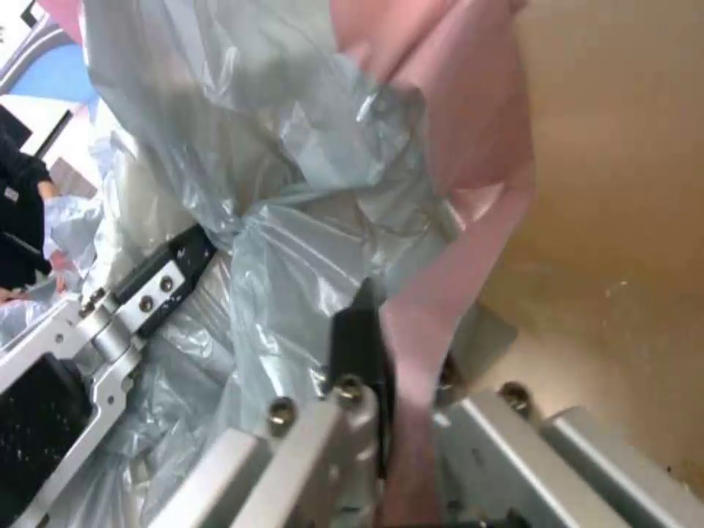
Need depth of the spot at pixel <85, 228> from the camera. 93.0 cm.
